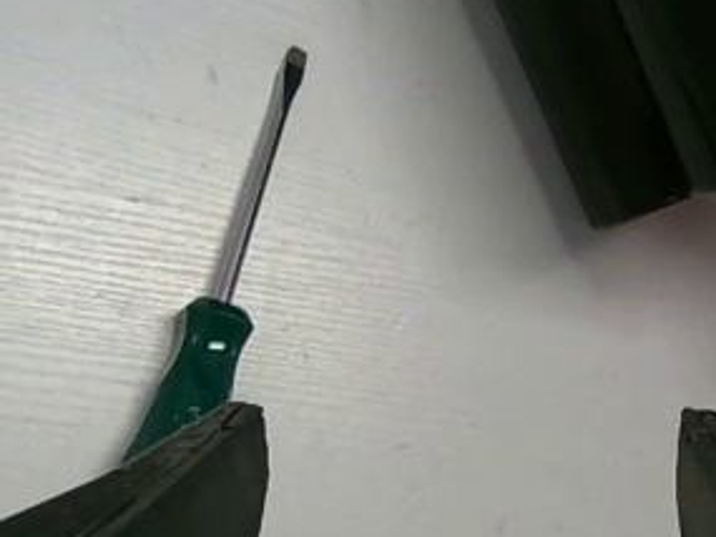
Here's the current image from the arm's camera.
- distant one of the point at (11, 347), the point at (543, 520): the point at (543, 520)
- distant one of the point at (621, 237), the point at (71, 156): the point at (621, 237)
- distant one of the point at (3, 18), the point at (611, 237): the point at (611, 237)
- camera range to the point at (144, 370): 0.324 meters
